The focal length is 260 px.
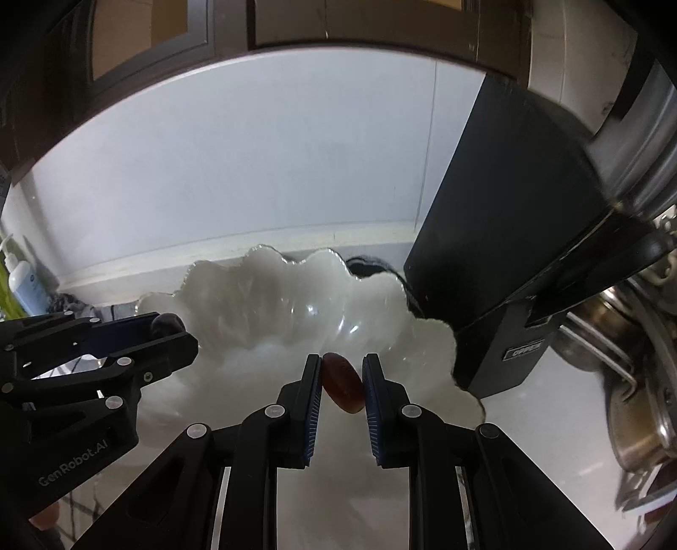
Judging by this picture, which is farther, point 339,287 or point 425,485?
point 339,287

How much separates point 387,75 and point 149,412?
14.04 inches

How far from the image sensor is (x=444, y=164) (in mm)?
239

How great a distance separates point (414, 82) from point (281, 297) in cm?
23.7

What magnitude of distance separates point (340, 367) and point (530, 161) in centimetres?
13.3

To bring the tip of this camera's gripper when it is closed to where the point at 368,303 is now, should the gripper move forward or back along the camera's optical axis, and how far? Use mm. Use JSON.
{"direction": "forward", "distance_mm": 82}

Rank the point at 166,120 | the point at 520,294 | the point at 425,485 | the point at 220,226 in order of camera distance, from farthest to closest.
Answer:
the point at 220,226 > the point at 166,120 > the point at 520,294 > the point at 425,485

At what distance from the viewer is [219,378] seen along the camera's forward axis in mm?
205

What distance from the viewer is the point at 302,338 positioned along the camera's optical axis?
230mm

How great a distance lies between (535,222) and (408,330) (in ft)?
0.399

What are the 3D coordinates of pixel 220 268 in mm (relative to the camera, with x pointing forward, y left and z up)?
(224, 113, 21)

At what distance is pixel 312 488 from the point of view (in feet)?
0.479

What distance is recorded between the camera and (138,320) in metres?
0.116

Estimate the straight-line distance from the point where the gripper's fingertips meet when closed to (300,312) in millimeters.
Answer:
111

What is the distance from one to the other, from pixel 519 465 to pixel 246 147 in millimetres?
275

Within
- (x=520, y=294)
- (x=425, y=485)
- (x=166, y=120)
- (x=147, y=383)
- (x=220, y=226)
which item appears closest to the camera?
(x=425, y=485)

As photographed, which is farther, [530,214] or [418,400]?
[418,400]

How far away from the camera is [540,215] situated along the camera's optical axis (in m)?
0.087

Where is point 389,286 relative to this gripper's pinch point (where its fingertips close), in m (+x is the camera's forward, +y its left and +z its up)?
(0.075, -0.036, 0.040)

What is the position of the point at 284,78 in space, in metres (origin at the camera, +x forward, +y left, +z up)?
(0.162, 0.049, 0.179)

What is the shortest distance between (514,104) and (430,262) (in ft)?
0.488

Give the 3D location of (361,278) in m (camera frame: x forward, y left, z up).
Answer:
(0.218, -0.016, 0.011)

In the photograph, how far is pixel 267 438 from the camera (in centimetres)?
6.5

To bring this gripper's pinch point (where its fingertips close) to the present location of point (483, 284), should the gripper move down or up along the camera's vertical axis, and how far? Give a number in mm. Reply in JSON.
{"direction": "up", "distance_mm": 41}

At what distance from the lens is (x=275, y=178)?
0.232 metres

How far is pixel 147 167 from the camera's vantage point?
0.614 feet

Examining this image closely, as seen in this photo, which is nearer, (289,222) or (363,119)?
(363,119)
